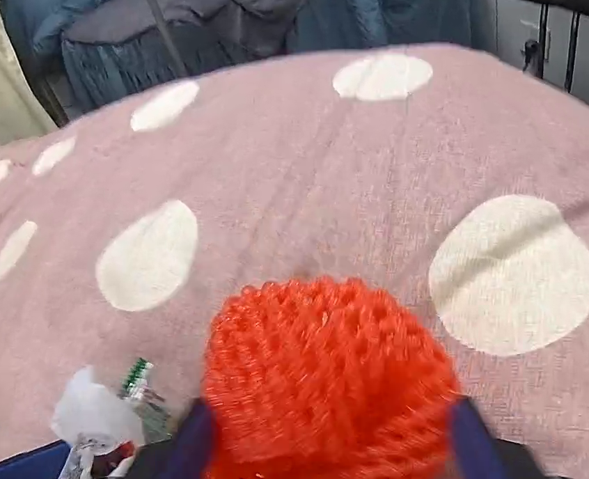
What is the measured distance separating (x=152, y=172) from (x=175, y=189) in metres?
0.04

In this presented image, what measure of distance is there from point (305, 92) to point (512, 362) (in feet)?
0.73

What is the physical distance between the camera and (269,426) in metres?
0.10

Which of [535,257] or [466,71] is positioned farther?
[466,71]

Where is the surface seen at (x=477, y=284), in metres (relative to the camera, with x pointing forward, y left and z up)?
(0.151, -0.069, -0.016)

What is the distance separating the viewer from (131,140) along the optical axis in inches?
13.71

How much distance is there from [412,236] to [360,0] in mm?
637

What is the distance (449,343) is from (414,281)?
0.03 metres

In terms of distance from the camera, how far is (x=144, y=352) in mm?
205

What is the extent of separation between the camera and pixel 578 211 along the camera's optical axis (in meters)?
0.16

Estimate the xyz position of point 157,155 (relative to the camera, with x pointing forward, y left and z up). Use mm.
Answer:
(308, 103, 65)

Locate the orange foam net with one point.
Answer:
(326,392)

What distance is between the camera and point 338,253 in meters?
0.19

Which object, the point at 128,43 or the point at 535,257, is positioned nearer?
the point at 535,257

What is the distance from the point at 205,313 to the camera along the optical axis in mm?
207

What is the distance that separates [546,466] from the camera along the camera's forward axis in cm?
10.3

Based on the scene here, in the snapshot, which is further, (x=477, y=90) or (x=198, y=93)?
(x=198, y=93)

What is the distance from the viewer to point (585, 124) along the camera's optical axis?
19.9 centimetres
